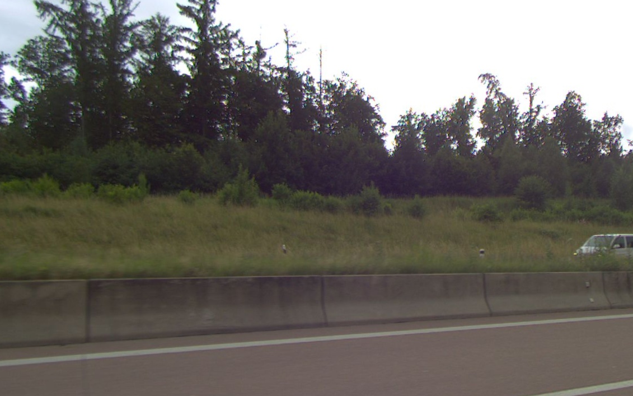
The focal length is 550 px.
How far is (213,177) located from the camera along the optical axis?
196ft

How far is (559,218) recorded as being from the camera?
167 feet

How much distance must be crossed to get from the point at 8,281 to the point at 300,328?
13.0ft

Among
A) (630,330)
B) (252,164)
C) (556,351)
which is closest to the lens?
(556,351)

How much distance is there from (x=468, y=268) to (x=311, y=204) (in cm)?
3164

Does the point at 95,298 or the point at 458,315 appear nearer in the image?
the point at 95,298

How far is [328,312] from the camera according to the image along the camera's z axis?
916cm

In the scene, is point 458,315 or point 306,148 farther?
point 306,148

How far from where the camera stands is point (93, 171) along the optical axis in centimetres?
5908

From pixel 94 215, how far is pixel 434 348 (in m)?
29.9

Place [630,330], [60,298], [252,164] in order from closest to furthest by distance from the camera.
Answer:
[60,298] → [630,330] → [252,164]

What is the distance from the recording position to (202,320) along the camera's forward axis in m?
8.38

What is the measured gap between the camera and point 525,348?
22.7ft

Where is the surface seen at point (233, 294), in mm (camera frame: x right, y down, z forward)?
(-1281, 1459, 8750)

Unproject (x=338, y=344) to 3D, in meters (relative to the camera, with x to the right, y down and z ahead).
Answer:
(0.31, 1.89, 7.35)

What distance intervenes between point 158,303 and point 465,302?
219 inches

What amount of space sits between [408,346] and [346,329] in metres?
1.68

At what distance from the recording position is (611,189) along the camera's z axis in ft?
233

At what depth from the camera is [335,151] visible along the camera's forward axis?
2575 inches

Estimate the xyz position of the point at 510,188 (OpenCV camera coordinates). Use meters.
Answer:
(24.02, -1.21, 66.01)

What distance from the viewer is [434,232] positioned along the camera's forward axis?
41096mm

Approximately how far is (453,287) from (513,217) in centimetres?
4110

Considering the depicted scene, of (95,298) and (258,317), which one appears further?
(258,317)
